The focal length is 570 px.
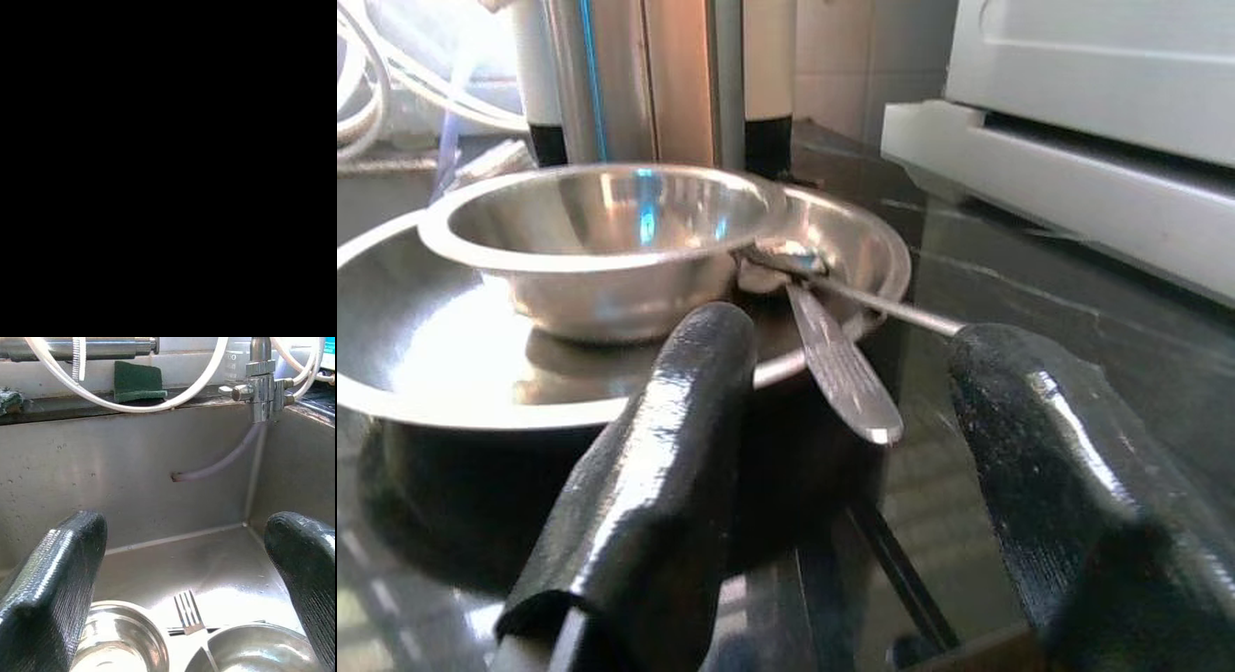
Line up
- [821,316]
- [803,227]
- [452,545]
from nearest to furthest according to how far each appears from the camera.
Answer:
[452,545], [821,316], [803,227]

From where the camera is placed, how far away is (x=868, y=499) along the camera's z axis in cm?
14.6

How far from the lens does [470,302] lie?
210 mm

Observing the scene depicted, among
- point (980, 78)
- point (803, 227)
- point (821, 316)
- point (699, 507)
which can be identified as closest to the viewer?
point (699, 507)

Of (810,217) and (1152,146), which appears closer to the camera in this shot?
(810,217)

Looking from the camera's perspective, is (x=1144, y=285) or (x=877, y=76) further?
(x=877, y=76)

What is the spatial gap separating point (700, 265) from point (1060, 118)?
12.17 inches

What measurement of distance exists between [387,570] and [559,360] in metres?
0.078

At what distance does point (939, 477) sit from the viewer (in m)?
0.153

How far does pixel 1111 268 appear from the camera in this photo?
11.10 inches

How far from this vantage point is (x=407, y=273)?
0.208m

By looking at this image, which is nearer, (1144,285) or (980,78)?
(1144,285)

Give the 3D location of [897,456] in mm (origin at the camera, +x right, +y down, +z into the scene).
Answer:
(31, 38, 160)

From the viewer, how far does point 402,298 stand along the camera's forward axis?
0.200m

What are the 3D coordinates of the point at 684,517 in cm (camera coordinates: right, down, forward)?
(-1.1, 2.0, 5.8)

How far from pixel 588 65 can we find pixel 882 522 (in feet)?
0.980

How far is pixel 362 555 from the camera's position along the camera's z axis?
5.04 inches

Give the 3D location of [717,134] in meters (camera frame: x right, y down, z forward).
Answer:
(-0.045, -0.121, 0.356)

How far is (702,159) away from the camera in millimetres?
358

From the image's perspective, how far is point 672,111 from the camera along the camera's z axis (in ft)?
1.108

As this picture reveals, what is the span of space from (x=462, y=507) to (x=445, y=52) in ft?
1.547

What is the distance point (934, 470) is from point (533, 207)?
0.184 metres

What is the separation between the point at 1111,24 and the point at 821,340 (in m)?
0.314
